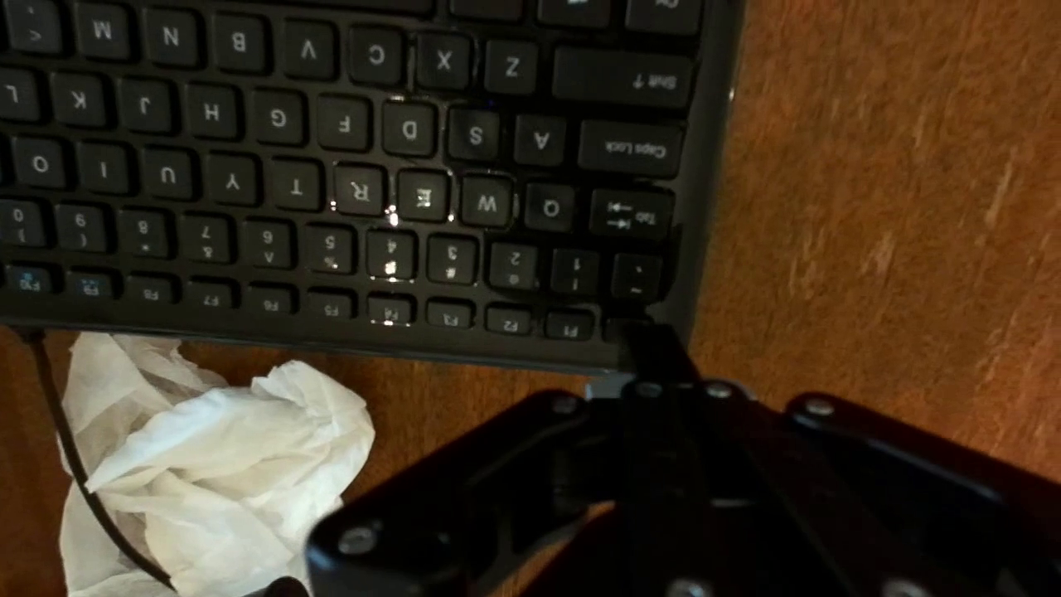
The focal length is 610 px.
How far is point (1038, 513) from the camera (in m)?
0.092
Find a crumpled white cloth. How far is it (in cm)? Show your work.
Location: (201, 459)
Opposite edges: (78, 450), (340, 496)
Span in the image = √((340 − 78)² + (496 − 450)²) = 266 px
Physical span ≈ 10.1 cm
Distance = focal length × physical span / span in the image = 610 × 10.1 / 266 = 23.2 cm
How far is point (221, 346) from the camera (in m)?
0.221
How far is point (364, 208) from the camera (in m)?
0.181
